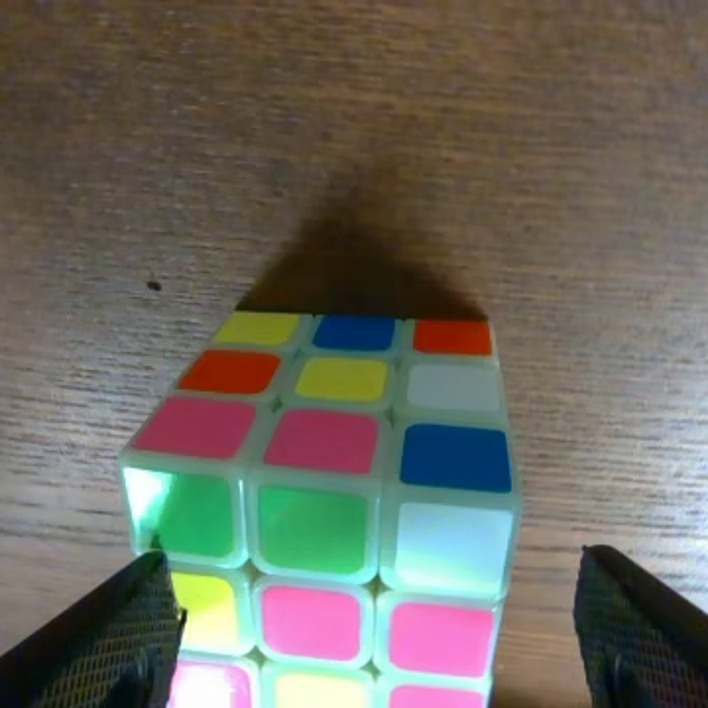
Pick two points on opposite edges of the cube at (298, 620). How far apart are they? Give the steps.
Physical size ≈ 1.9 cm
Endpoints: (253, 616), (373, 629)
Apparent size = √((373 - 253)² + (629 - 616)²) = 121 px
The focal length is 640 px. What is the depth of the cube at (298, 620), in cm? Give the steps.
Depth = focal length · physical size / apparent size = 640 · 1.9 / 121 = 10.0 cm
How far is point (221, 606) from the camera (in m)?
0.098
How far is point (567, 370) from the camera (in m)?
0.136
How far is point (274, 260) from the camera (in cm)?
13.2
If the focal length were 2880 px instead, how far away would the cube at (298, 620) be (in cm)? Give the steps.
Depth = focal length · physical size / apparent size = 2880 · 1.9 / 121 = 45.2 cm
